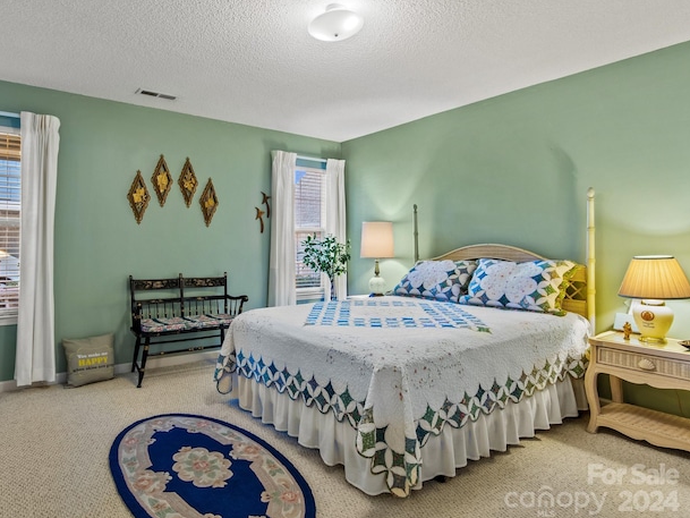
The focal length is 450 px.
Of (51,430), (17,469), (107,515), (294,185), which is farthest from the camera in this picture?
(294,185)

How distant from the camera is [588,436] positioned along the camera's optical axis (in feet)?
9.12

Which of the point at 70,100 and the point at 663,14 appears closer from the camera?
the point at 663,14

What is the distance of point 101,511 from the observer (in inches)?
78.1

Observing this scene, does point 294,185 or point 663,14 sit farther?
point 294,185

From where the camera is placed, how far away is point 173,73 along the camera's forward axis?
3.47 meters

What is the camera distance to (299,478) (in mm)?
2264

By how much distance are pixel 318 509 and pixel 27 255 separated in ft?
10.2

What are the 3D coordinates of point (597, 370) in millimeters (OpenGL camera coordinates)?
(1576, -693, -2818)

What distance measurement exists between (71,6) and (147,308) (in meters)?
2.64

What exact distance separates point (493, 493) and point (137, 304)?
311 cm

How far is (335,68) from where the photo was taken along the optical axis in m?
3.41

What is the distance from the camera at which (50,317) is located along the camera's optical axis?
3700mm

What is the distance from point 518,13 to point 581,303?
2029mm

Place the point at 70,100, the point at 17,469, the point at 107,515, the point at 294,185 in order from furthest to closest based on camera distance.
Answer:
the point at 294,185, the point at 70,100, the point at 17,469, the point at 107,515

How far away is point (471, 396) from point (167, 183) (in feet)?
11.5

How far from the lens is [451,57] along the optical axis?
10.5ft

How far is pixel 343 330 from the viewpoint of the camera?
2.62 m

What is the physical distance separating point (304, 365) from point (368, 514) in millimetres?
843

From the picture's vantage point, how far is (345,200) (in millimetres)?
5663

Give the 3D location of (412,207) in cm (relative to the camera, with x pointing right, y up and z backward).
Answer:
(73, 55, -484)

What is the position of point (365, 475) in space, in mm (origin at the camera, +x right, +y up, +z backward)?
(96, -1021, -2125)

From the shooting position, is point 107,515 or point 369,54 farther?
point 369,54
